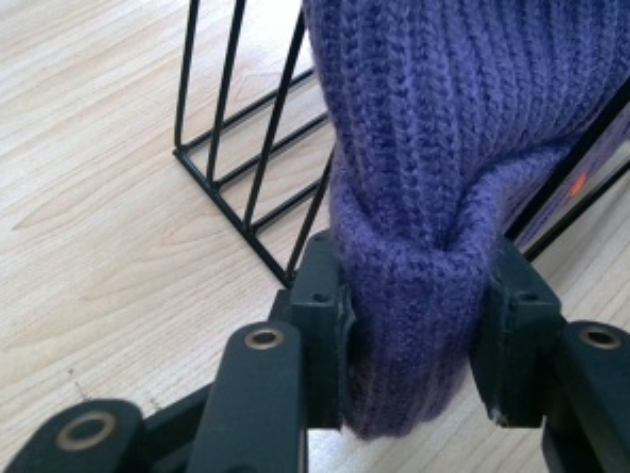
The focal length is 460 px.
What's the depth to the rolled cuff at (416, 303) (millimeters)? Approximately 74 millimeters
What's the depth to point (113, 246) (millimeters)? Approximately 224 millimeters
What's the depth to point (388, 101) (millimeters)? Approximately 65 millimeters
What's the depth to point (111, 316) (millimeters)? Approximately 207 millimeters
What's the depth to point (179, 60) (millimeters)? Approximately 278 millimeters
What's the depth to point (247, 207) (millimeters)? Approximately 209 millimeters
